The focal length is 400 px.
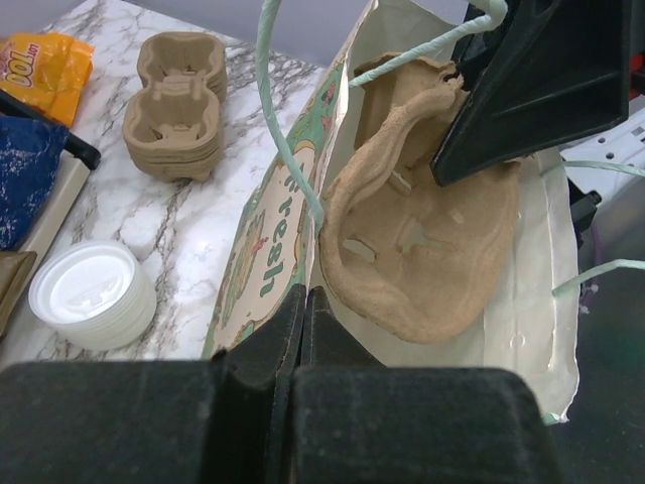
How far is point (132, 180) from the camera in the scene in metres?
0.501

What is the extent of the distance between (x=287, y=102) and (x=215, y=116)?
0.184 meters

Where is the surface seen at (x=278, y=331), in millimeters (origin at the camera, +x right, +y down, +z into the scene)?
(-12, 21, 99)

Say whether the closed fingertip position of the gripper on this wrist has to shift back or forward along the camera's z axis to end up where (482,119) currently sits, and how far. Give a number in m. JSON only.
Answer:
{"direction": "forward", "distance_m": 0.021}

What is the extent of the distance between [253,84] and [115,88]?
20.5 cm

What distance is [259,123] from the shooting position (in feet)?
1.888

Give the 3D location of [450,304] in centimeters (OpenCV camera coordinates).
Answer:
(6.0, 2.7, 18.7)

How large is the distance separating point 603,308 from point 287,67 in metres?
0.569

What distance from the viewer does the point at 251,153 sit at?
0.544 m

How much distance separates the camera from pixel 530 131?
0.582ft

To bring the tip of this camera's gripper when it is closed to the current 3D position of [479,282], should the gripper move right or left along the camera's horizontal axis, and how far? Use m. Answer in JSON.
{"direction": "right", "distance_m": 0.081}

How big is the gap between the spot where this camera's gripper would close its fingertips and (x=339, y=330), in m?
0.050

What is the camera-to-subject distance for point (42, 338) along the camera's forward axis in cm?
39.1

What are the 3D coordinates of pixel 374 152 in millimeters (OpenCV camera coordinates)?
(19, -36, 152)

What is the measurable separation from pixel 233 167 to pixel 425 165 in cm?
37.4

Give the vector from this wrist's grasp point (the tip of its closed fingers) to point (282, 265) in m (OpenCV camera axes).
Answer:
(-0.011, -0.011, 0.015)

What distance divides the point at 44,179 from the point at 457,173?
1.421ft

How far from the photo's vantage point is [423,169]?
205mm

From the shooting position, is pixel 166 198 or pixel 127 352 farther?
pixel 166 198

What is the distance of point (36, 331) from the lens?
394 mm

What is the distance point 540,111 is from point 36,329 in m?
0.469

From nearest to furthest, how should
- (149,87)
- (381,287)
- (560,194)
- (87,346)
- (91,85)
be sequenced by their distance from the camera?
(381,287)
(560,194)
(87,346)
(149,87)
(91,85)

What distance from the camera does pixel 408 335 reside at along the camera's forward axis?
171 millimetres

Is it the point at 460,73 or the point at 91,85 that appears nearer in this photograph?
the point at 460,73

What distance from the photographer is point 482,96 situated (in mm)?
164

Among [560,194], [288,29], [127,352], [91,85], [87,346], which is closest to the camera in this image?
[560,194]

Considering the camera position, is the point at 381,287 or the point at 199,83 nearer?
the point at 381,287
